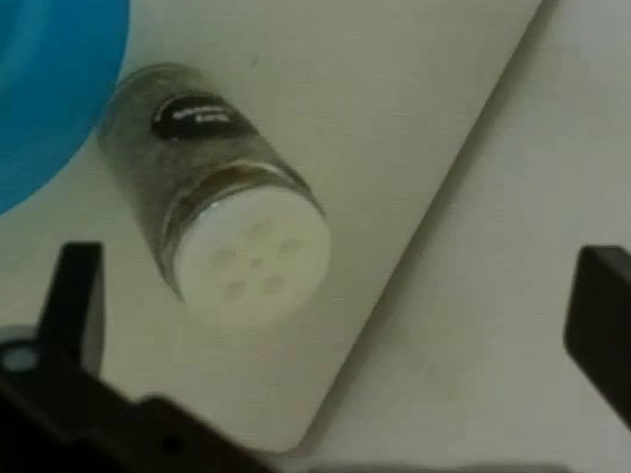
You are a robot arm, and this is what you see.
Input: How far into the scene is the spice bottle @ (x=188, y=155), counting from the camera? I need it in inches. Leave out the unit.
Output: 8.6
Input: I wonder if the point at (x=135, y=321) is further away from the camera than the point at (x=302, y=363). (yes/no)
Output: No.
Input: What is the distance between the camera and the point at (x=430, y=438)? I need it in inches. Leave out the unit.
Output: 13.9
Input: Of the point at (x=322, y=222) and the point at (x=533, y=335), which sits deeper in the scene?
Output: point at (x=533, y=335)
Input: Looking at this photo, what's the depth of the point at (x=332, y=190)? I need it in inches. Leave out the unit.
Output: 12.8
